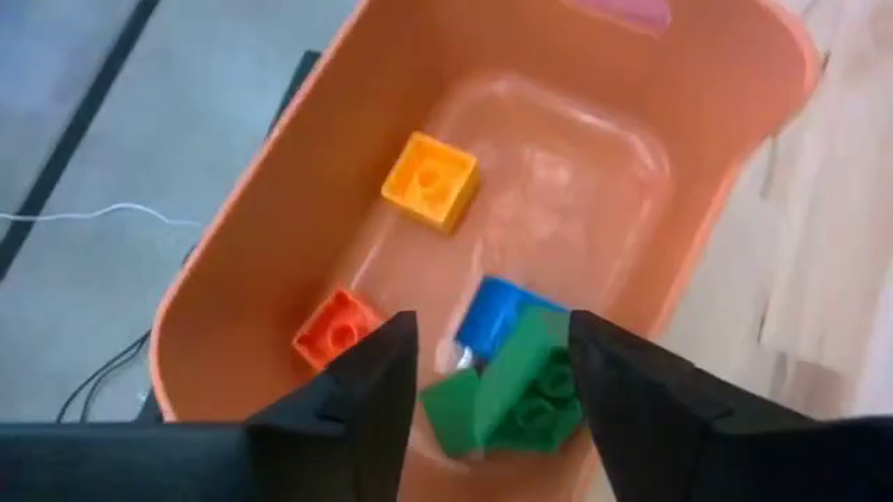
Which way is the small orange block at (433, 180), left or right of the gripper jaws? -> Left, I think.
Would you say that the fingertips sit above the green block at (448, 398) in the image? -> Yes.
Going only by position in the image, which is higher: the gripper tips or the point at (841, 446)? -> In the image, the gripper tips appear higher than the point at (841, 446).
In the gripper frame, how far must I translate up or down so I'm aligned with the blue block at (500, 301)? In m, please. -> It's 0.026 metres down.
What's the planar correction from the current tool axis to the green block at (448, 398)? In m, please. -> Move 0.011 metres left and 0.060 metres down.
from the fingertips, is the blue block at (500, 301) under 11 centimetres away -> yes
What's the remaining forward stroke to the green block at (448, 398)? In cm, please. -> 5.4 centimetres forward.
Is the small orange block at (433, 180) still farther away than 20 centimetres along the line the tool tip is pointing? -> no
